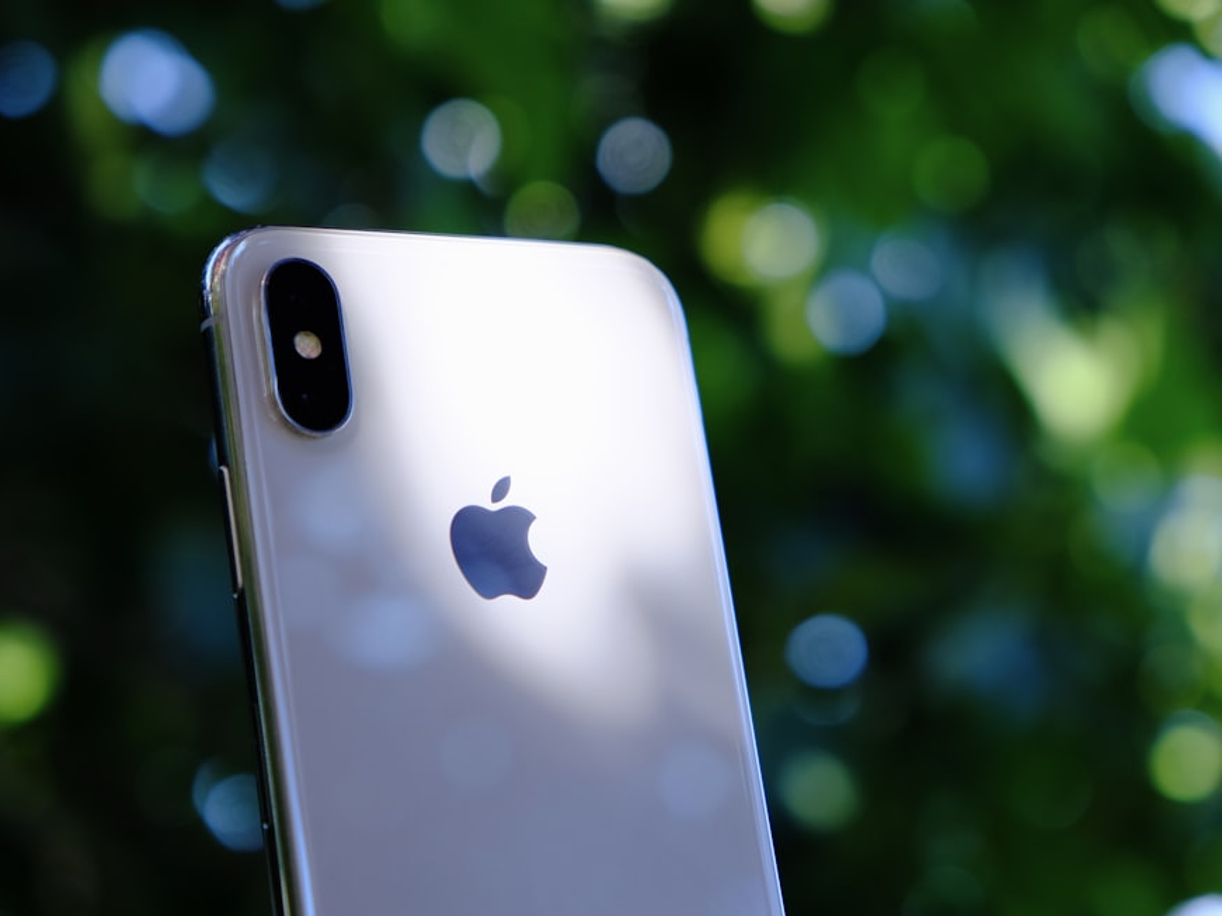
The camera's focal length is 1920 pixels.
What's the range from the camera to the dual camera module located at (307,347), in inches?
Estimated at 9.4 inches.
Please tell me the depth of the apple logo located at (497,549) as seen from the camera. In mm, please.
Roughly 247 millimeters.
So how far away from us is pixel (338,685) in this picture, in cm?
Close to 22.7 centimeters.
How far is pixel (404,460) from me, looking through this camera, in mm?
That's 245 millimeters.
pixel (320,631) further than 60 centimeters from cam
No
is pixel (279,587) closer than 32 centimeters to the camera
Yes
